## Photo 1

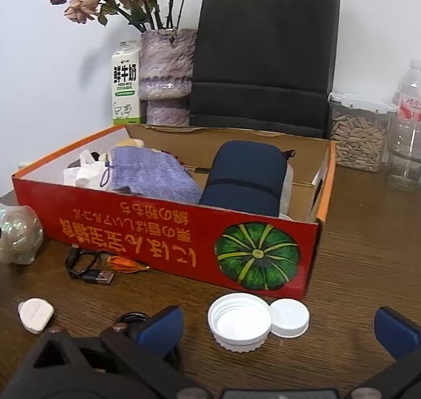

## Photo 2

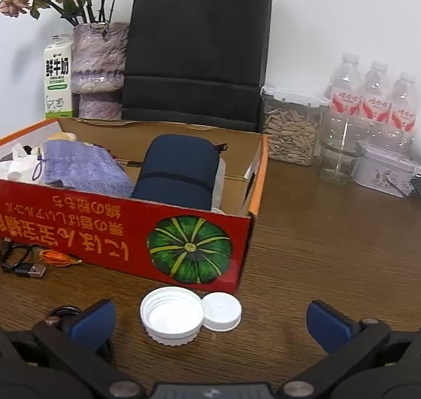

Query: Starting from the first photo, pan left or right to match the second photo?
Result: Right.
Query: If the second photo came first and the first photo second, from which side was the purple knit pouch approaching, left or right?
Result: Left.
